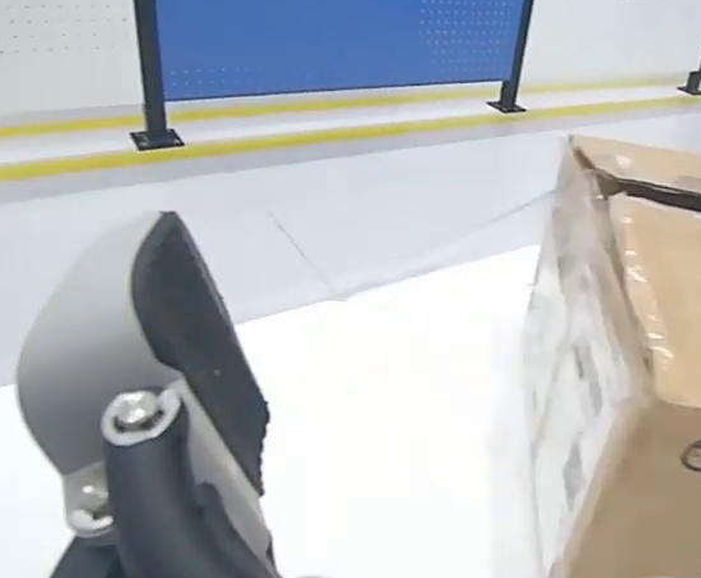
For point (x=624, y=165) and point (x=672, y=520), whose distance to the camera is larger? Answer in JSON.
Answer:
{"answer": "point (x=624, y=165)"}
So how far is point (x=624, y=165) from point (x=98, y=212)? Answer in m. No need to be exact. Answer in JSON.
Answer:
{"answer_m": 1.7}
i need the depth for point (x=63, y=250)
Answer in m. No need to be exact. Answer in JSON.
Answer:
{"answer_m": 1.6}
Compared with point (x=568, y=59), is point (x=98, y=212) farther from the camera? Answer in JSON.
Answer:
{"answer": false}
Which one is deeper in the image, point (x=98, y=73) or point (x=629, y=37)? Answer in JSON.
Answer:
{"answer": "point (x=629, y=37)"}
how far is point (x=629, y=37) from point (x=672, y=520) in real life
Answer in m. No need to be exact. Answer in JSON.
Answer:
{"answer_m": 3.2}
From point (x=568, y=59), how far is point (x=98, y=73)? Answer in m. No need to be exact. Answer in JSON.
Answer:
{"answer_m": 2.0}
